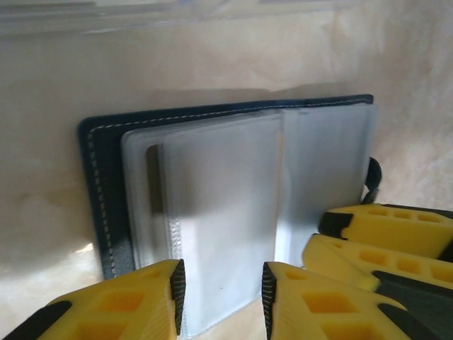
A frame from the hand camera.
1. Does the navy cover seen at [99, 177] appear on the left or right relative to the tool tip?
left
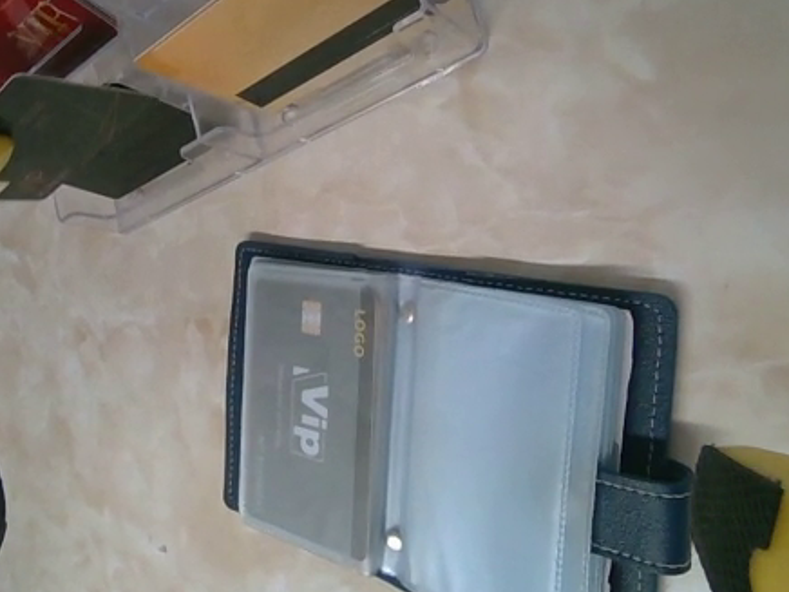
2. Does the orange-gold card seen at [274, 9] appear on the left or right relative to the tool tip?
left
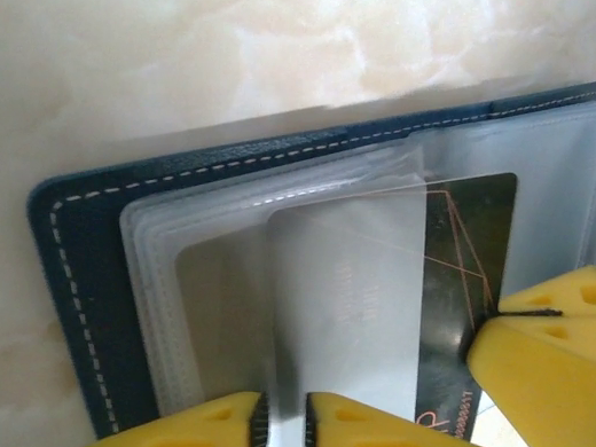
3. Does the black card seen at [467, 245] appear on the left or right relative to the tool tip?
right
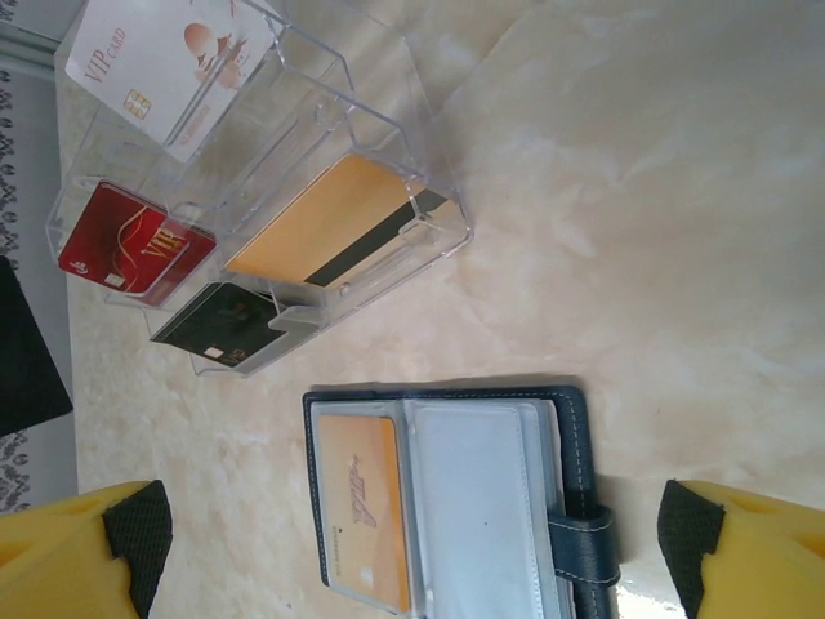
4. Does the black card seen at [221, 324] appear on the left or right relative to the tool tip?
left
